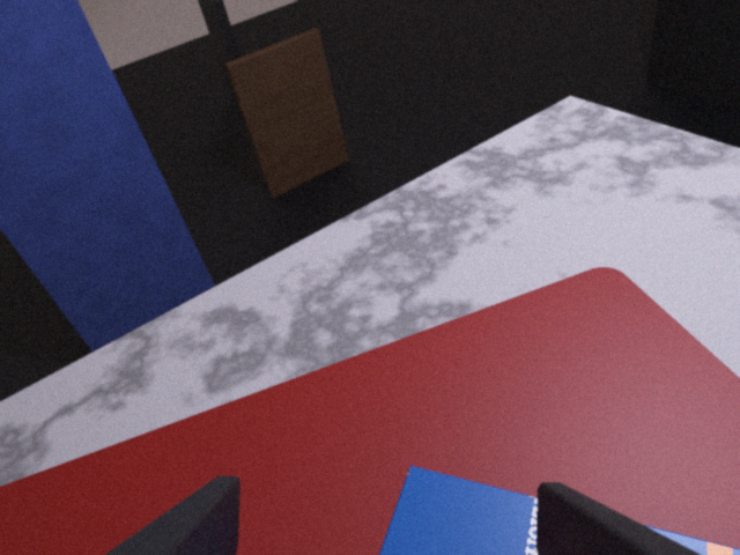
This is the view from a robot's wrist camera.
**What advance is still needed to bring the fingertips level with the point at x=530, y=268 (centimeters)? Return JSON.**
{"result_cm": 24.6}

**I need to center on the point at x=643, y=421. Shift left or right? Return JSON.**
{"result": "right"}

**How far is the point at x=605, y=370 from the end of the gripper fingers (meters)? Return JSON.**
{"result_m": 0.218}

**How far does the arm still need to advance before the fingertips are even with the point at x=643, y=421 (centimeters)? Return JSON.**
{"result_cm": 14.9}

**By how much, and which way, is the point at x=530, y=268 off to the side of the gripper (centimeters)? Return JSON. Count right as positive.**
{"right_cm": 11.1}

